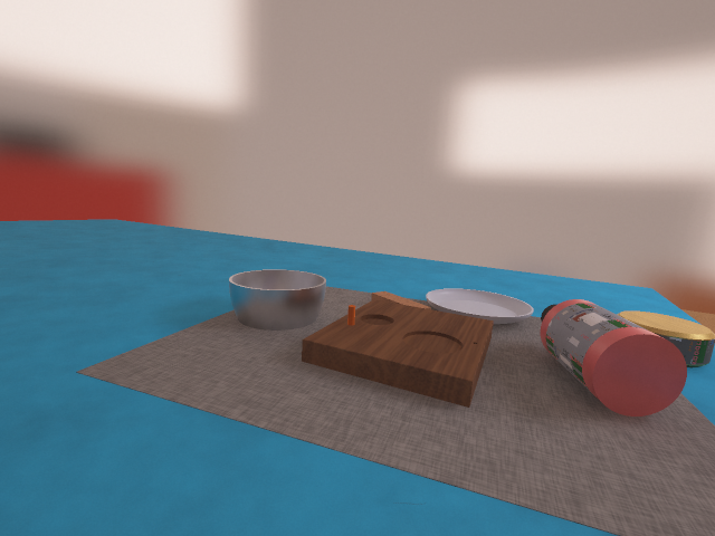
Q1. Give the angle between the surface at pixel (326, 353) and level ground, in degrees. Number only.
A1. 90

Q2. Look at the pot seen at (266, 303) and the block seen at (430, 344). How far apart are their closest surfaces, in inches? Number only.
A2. 1.5

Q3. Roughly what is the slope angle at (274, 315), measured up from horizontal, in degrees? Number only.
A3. 76

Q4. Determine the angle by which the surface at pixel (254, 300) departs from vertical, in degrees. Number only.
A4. 6

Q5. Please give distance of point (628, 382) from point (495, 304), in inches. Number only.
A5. 11.1

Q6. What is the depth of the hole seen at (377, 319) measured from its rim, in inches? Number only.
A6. 0.2

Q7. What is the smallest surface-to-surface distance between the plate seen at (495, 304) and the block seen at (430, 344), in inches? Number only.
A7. 0.9

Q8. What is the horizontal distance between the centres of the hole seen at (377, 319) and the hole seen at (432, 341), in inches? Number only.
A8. 2.9

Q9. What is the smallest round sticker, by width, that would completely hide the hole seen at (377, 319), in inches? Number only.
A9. 1.4

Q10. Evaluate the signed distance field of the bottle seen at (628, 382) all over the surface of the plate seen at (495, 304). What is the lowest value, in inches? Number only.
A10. 1.7

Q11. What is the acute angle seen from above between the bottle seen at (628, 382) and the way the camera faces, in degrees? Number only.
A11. 4

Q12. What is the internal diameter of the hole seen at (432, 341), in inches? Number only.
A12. 2.1

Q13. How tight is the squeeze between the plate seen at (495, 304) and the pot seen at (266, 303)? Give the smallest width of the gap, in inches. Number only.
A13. 5.7

